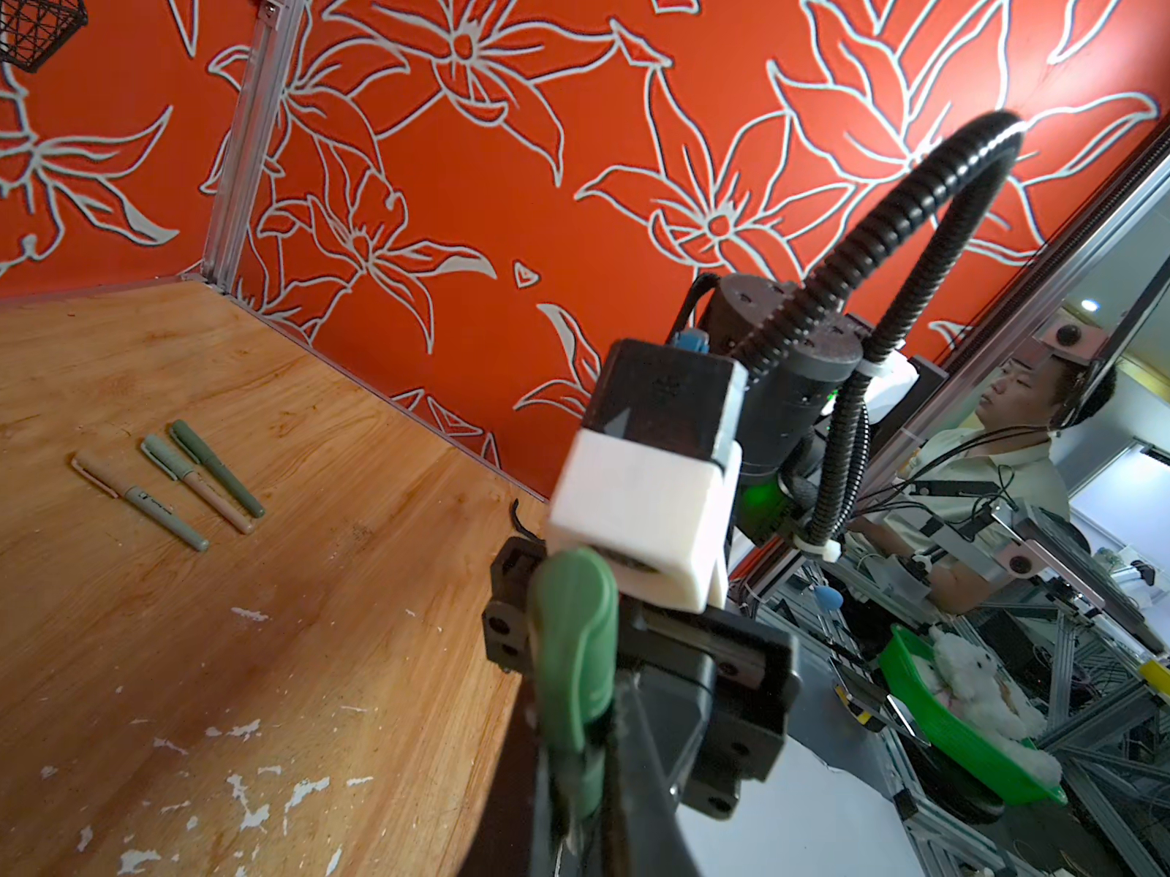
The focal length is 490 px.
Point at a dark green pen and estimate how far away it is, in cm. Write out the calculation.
Position in the image: (182, 433)
Opposite edges: (172, 423), (263, 515)
Size in the image = √((263 − 172)² + (515 − 423)²) = 129 px
True size ≈ 13.4 cm
Depth = focal length × true size ÷ size in the image = 490 × 13.4 ÷ 129 = 50.9 cm
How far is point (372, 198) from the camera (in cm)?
73.4
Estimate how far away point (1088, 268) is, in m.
0.58
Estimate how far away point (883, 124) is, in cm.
59.3
